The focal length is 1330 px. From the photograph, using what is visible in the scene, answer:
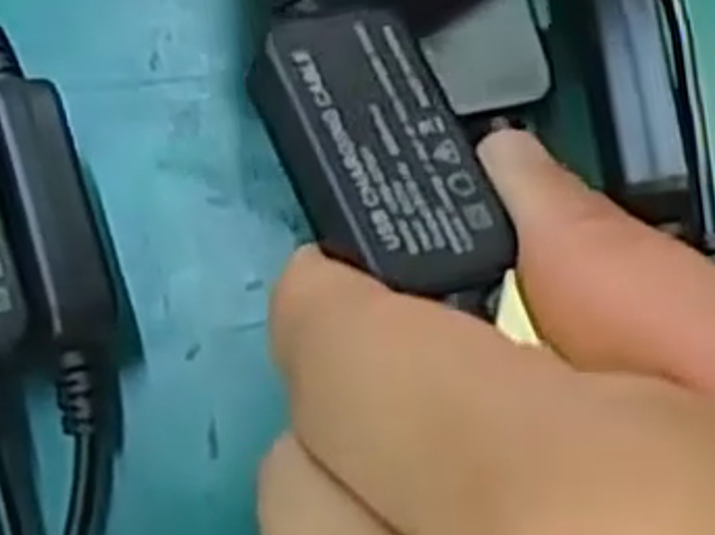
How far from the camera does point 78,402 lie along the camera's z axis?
197mm

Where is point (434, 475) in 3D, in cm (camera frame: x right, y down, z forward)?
(0.7, 1.9, 12.5)

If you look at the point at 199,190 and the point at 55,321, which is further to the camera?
the point at 199,190

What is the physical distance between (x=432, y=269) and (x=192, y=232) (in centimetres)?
6.9

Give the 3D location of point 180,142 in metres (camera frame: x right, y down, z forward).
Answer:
(-0.030, -0.021, 0.223)

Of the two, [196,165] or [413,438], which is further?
[196,165]

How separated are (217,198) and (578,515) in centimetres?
12.1

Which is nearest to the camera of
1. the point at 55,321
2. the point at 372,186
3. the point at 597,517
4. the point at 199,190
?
the point at 597,517

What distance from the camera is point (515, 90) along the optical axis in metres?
0.214

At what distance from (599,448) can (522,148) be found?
0.065 m

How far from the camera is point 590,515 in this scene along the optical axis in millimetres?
112

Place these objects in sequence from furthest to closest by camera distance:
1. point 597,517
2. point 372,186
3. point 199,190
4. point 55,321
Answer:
point 199,190 → point 55,321 → point 372,186 → point 597,517

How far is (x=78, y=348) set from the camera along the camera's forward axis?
19.7cm

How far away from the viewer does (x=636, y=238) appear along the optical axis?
16.1cm

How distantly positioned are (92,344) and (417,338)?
7.5 centimetres

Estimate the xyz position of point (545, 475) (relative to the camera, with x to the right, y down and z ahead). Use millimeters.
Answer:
(16, 18, 116)

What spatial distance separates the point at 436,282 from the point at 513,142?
26 mm

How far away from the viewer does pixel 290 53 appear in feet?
0.559

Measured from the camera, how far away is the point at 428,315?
143mm

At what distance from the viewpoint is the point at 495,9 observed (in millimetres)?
216

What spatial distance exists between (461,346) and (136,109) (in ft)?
0.349

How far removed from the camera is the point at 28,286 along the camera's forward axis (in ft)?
0.642
